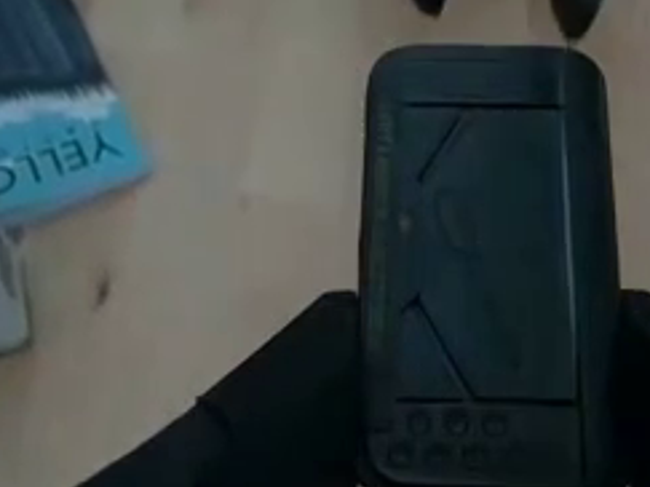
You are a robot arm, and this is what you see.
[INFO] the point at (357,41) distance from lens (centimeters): 42
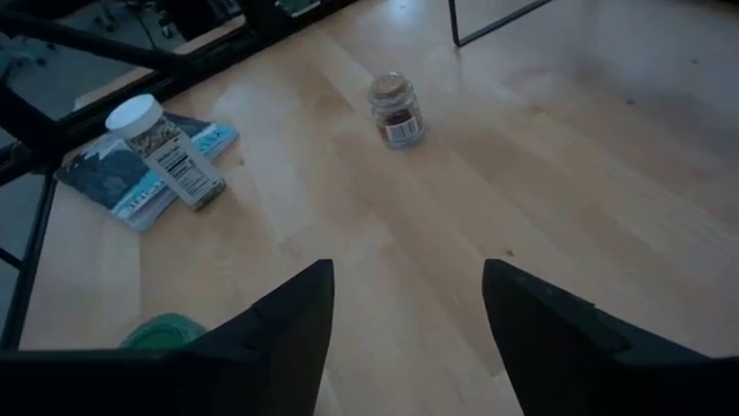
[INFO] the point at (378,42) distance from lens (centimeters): 49
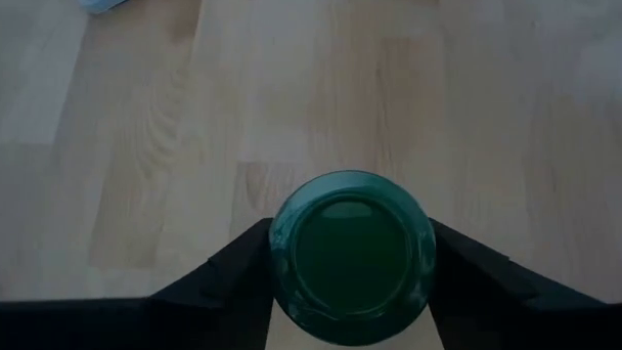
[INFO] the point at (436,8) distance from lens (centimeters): 23
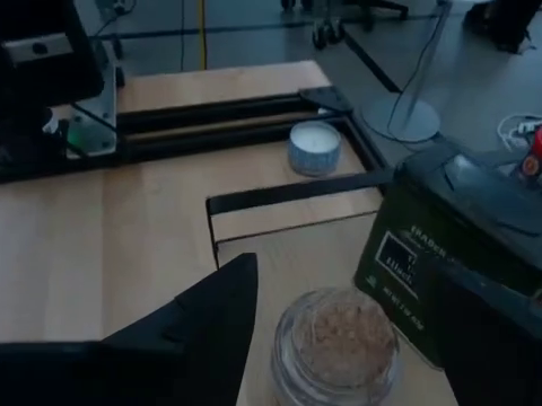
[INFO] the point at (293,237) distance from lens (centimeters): 38
